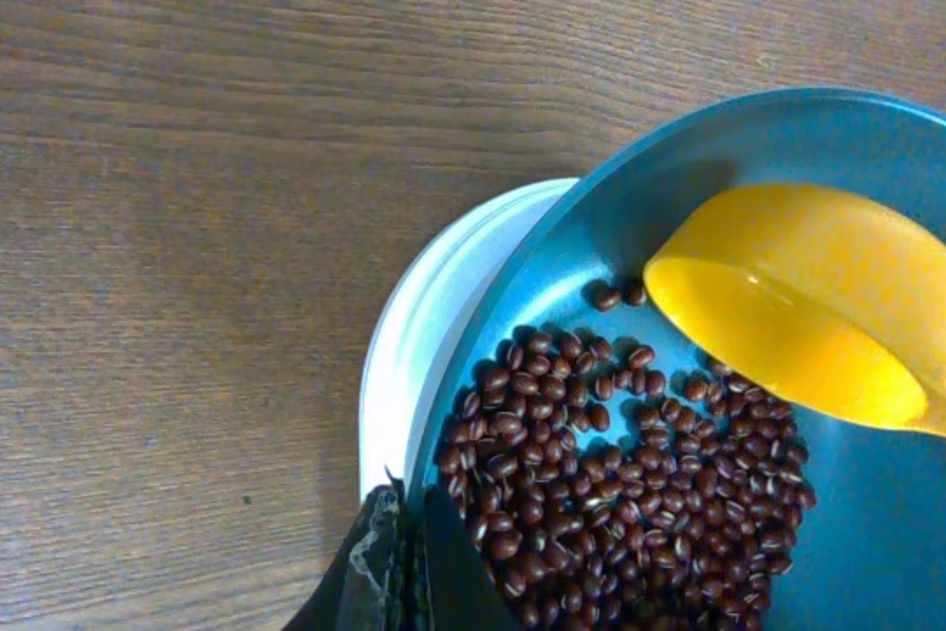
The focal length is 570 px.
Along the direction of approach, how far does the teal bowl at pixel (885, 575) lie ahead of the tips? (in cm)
Still 4 centimetres.
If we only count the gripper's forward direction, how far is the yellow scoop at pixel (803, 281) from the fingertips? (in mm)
29 millimetres ahead.
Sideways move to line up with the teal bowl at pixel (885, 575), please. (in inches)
I'd say 5 inches to the right.
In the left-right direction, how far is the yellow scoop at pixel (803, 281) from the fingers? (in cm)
Should be 7 centimetres to the right.
